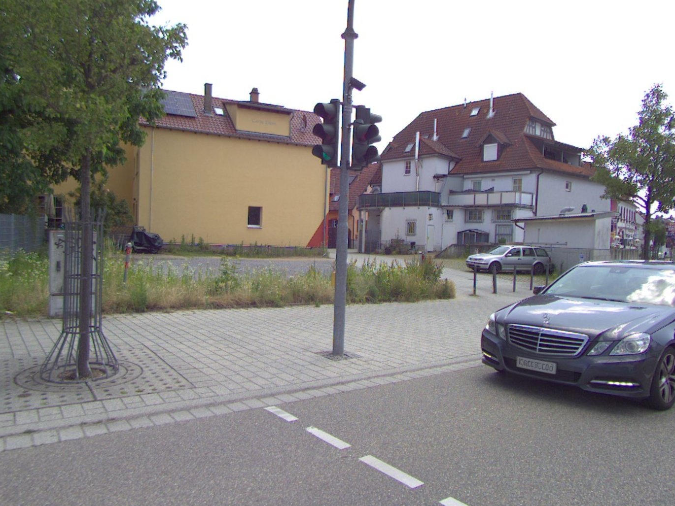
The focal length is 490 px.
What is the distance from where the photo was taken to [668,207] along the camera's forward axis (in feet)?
57.6

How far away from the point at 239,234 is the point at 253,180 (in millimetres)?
3220

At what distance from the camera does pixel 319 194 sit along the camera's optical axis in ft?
101

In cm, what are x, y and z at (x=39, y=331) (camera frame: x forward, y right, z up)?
(683, -441, -112)

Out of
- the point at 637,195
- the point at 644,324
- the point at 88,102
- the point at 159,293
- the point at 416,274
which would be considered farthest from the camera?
the point at 637,195

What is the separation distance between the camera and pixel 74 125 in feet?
14.9

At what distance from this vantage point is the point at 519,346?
603 cm

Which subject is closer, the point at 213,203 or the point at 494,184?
the point at 213,203

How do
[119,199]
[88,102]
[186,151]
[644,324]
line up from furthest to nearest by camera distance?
1. [186,151]
2. [119,199]
3. [644,324]
4. [88,102]

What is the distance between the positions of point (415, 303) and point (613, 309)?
23.0 ft

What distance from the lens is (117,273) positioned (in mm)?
10667

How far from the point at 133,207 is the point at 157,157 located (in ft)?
11.6

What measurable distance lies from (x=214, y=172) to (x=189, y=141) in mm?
2104

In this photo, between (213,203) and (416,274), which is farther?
(213,203)

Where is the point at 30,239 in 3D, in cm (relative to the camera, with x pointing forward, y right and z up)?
(1958, -1305, 54)

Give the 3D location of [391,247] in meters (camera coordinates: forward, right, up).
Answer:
(39.42, 4.20, 0.43)

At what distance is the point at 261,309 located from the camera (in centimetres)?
990

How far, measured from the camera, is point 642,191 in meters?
15.9

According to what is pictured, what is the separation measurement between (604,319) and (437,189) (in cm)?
3611

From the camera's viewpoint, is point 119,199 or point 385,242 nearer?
point 119,199

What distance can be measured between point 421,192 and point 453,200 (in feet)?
8.93

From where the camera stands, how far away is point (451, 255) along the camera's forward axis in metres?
33.7

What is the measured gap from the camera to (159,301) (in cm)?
977
